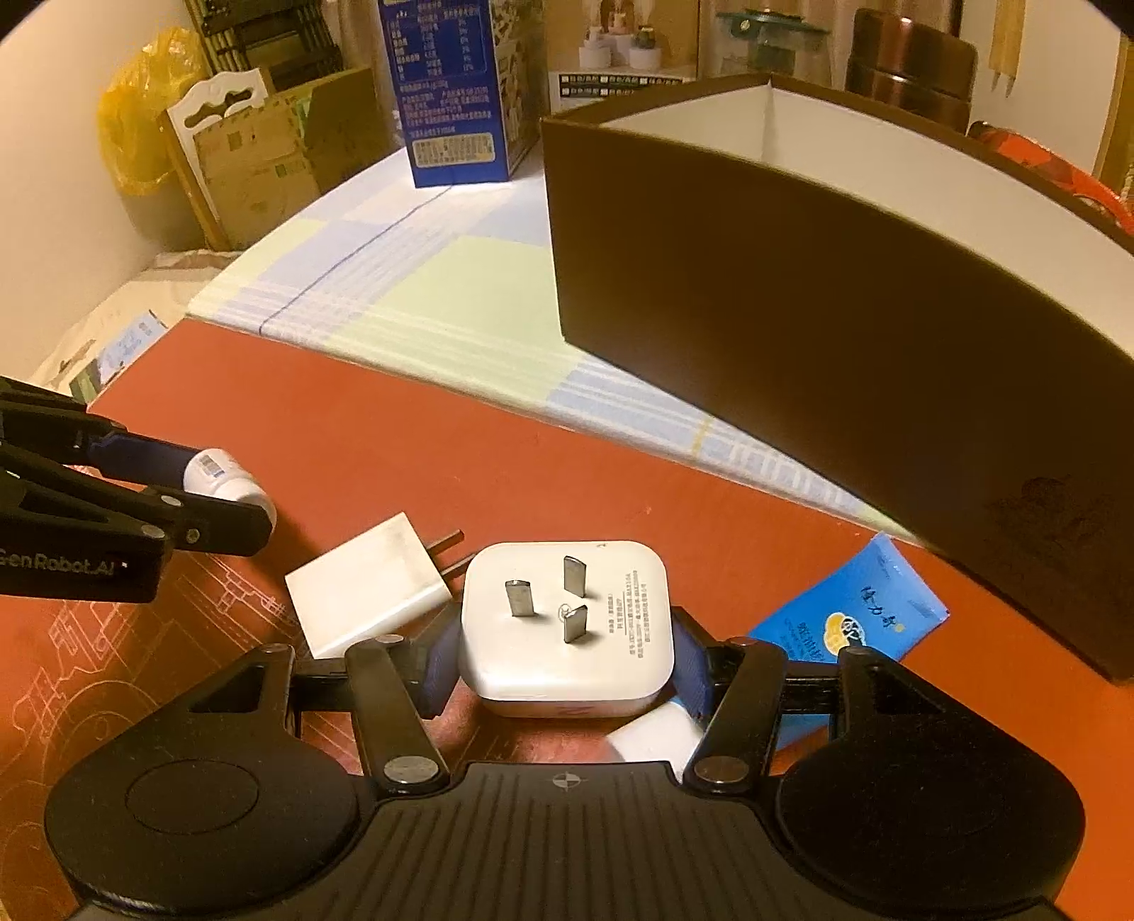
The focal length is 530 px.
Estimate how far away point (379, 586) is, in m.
0.160
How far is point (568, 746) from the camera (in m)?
0.150
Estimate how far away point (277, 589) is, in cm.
18.8
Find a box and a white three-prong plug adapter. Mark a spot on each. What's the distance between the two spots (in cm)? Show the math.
Box: at (273, 158), depth ≈ 82.0 cm
White three-prong plug adapter: at (565, 628), depth ≈ 11.7 cm
Difference in the image plane ≈ 94.6 cm
Depth difference = 82.0 - 11.7 = 70.3 cm
Straight-line distance = √(difference in the image plane² + depth difference²) = √(94.6² + 70.3²) = 117.9 cm
